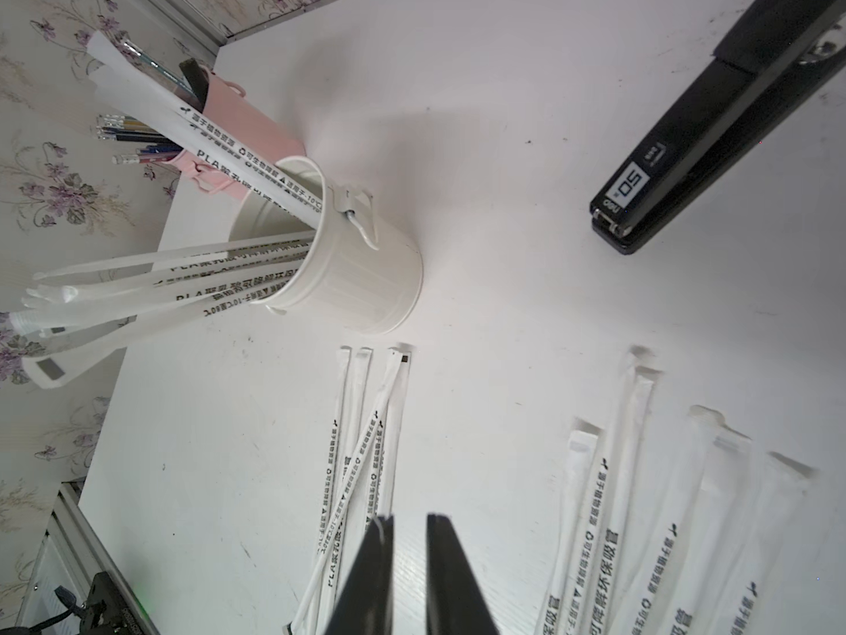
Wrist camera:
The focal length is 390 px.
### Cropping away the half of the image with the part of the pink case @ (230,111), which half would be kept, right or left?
right

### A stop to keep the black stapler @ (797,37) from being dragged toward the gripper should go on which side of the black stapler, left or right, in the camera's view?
left

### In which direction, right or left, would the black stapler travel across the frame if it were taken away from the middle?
right

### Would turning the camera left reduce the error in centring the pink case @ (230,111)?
yes

